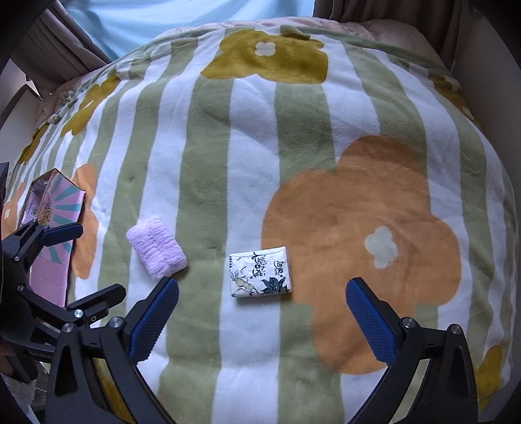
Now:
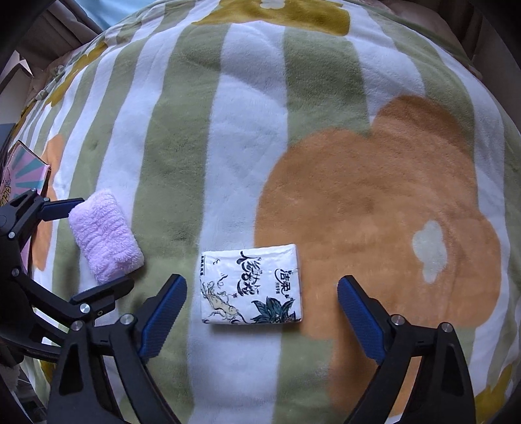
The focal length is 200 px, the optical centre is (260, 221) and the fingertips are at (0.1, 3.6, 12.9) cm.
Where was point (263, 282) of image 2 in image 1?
[267, 268]
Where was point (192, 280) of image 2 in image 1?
[222, 273]
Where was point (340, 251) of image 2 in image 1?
[314, 250]
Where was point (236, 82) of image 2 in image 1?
[242, 135]
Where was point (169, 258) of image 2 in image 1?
[205, 260]
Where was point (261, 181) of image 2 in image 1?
[264, 208]
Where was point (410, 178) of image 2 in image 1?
[365, 198]
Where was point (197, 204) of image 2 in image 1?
[223, 225]
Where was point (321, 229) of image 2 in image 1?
[303, 237]
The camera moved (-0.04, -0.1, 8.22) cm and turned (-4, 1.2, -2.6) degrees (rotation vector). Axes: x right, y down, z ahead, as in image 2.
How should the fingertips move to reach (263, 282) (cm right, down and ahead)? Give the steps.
In image 1: (267, 268)
Lens distortion: small
Corrected for the turn = (267, 268) rotated by (4, -1.2, 2.6) degrees = (261, 254)
Parallax in y = 254 - 282 = -28 px
Pixels from centre = 254 - 221 = 33 px
Depth = (focal length * move down - pixels from centre * move ahead) / parallax = (200 * (-0.1) - 33 * 8.22) / (-28) = (-20 - 271.26) / (-28) = -291.26 / (-28) = 10.4 cm
Right of the camera = (x - centre x) * depth / focal length = (263 - 260) * 10.4 / 200 = 0.2 cm
Down from the camera = (y - centre y) * depth / focal length = (282 - 221) * 10.4 / 200 = 3.2 cm
From the fingertips = (right, down, depth) - fingertips = (0.2, 3.2, 10.4) - (0.1, 3.6, 12.9) = (0.1, -0.4, -2.5) cm
If I closed now, would that point be between the fingertips? yes
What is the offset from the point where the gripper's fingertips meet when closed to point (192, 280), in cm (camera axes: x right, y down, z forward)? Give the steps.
In image 1: (222, 273)
Lens distortion: too large to triangulate
Estimated depth ≈ 12.6 cm
Right of the camera ≈ -4.6 cm
Down from the camera ≈ 4.1 cm
From the fingertips = (right, down, depth) - fingertips = (-4.6, 4.1, 12.6) - (0.1, 3.6, 12.9) = (-4.7, 0.5, -0.3) cm
If I closed now, would that point be between the fingertips? maybe
